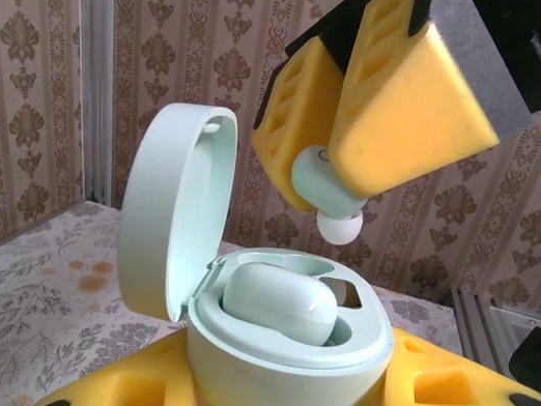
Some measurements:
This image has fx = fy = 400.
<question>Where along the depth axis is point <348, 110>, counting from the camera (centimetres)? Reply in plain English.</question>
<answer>The depth of point <348, 110> is 9.7cm.</answer>
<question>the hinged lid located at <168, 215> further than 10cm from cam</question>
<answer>nope</answer>
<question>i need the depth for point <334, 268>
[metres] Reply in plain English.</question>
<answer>Point <334, 268> has a depth from the camera of 0.099m.</answer>
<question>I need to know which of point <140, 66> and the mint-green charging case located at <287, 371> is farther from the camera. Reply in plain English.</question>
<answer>Of point <140, 66> and the mint-green charging case located at <287, 371>, the one farther from the camera is point <140, 66>.</answer>
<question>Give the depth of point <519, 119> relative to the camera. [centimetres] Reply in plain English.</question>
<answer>Looking through the camera, point <519, 119> is about 10.6cm away.</answer>
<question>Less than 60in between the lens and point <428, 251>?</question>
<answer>yep</answer>
